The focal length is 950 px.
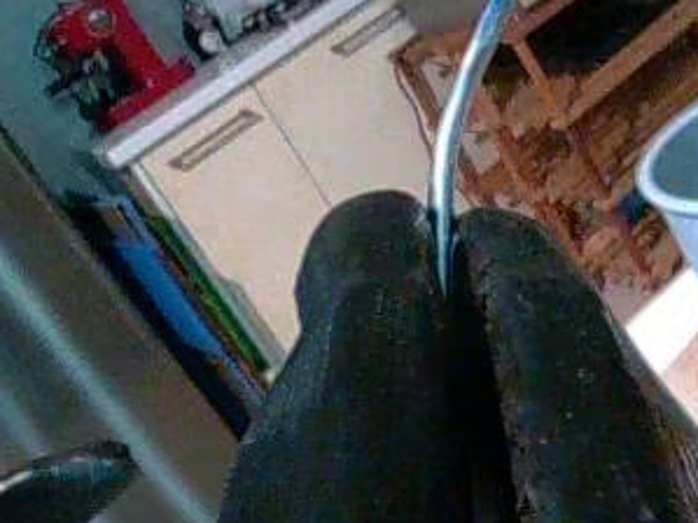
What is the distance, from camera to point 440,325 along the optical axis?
0.073 m

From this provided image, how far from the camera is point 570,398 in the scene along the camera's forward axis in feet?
0.212

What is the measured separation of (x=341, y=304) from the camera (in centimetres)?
7.3

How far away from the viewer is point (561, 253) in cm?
8.4

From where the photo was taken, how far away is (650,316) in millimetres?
379

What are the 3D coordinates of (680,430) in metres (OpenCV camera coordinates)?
(0.023, 0.012, 0.066)

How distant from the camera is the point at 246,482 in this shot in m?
0.064

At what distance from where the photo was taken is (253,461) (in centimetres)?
6.5

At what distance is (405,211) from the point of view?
9.1 centimetres

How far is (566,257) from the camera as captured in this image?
0.083 metres
